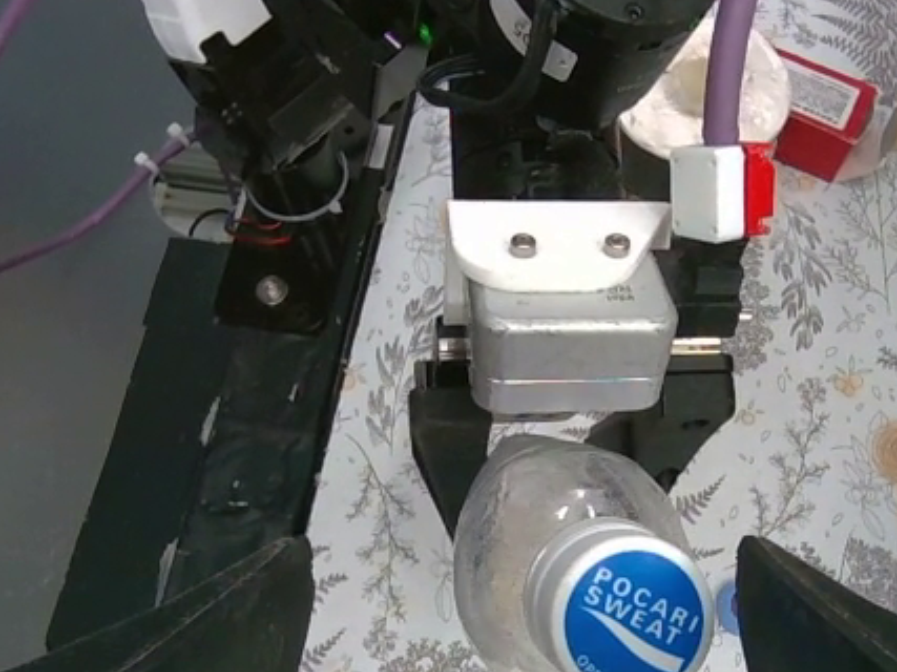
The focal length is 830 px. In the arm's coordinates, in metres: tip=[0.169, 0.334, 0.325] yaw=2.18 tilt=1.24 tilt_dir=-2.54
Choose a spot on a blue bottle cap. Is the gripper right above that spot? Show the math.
Blue bottle cap: pixel (620, 612)
Spot straight below the gripper: (522, 567)
Error right in the picture ≈ 0.016 m
Error up in the picture ≈ -0.011 m
Picture right, in the arm's axes = (cos(yaw), sin(yaw)) = (cos(2.18), sin(2.18)) = (-0.572, 0.820)
Picture up, in the arm's axes = (-sin(yaw), cos(yaw)) = (-0.820, -0.572)
Move = error right × picture right + error up × picture up = 0.016 × (-0.572, 0.820) + (-0.011) × (-0.820, -0.572) = (0.000, 0.019) m
Goal = tip + move = (0.169, 0.334) + (0.000, 0.019) = (0.169, 0.353) m
Length of the move = √(0.000² + 0.019²) = 0.019 m
Lined up (within 0.02 m)? 0.019 < 0.02, so yes
